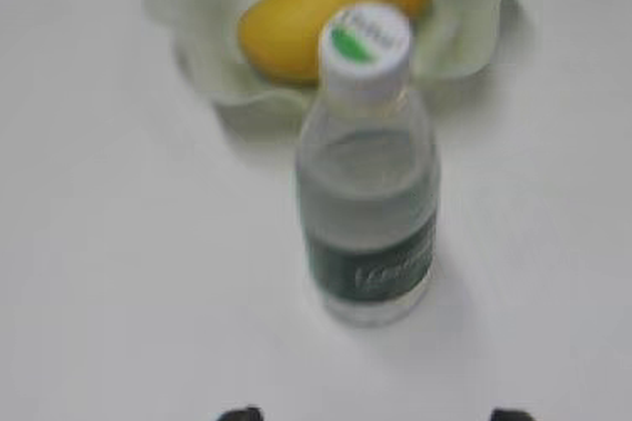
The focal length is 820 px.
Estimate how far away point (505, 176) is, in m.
0.448
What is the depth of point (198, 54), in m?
0.442
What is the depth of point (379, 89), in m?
0.273
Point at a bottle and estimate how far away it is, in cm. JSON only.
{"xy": [367, 168], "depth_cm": 30.5}
